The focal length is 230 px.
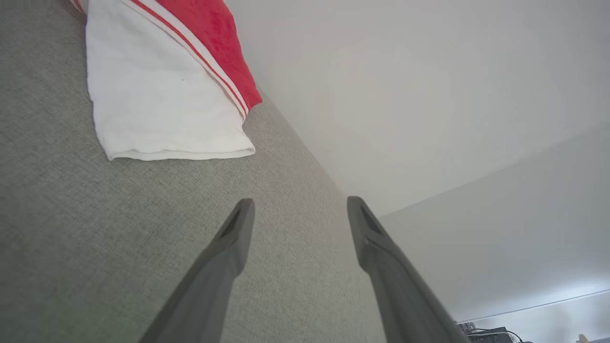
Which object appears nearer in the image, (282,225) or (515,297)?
(282,225)

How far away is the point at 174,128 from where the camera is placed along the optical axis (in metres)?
0.187

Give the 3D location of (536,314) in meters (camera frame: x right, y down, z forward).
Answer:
(1.688, 0.972, 1.605)

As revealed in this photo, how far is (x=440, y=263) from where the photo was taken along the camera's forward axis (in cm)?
102.4

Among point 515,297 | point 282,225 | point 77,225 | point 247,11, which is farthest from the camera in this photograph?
point 515,297

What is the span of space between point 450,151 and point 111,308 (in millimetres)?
779

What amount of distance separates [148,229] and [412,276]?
154 millimetres

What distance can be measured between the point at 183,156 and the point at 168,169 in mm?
19

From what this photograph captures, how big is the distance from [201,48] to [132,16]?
56 mm

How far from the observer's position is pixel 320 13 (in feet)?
1.596

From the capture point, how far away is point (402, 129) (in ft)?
2.096

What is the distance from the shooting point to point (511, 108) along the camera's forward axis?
1.921 ft

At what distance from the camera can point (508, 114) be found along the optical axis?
1.957ft

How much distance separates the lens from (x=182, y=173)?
7.21 inches

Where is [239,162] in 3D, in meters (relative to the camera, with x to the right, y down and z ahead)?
(-0.068, -0.020, 0.242)

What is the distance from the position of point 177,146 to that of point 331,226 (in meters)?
0.240

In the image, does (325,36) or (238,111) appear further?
(325,36)

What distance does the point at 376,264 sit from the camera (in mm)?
76

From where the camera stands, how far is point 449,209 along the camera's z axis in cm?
81.7

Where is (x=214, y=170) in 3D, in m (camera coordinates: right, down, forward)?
(-0.082, -0.010, 0.211)

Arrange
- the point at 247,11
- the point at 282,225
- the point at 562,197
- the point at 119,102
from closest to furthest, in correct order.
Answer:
the point at 119,102, the point at 282,225, the point at 247,11, the point at 562,197

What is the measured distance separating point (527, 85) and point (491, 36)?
0.562 ft

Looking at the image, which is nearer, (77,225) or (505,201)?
(77,225)
